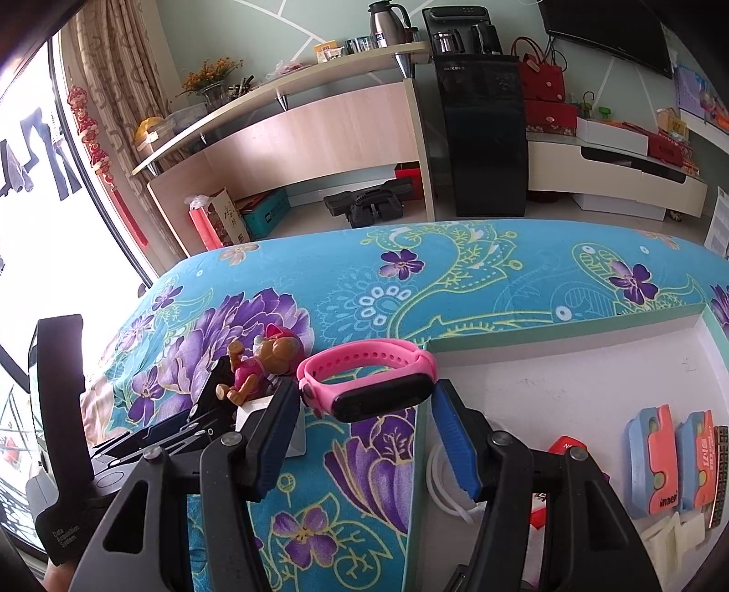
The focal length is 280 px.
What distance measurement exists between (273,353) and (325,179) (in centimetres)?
151.5

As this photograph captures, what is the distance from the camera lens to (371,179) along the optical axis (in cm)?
140.4

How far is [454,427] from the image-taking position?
8.4cm

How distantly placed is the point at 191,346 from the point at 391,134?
1.214 metres

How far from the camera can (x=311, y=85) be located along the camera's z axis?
3.340 ft

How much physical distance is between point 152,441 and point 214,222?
1273 millimetres

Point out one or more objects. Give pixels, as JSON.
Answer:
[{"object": "pink band", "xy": [369, 380]}]

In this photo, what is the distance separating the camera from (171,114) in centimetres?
85.9

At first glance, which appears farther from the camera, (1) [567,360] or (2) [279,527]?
(1) [567,360]

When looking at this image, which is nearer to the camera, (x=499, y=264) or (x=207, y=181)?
(x=499, y=264)

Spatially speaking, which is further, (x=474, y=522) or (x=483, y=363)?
(x=483, y=363)

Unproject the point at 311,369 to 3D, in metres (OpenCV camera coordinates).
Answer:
(-0.024, 0.026, 0.128)

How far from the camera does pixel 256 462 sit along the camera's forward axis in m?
0.066

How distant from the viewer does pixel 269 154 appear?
1235 millimetres

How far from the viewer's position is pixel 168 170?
1040 mm

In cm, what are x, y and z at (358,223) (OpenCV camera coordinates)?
(-2.1, -38.9, 116.5)

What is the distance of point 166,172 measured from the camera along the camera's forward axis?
1.027 m

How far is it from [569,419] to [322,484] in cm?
16.2
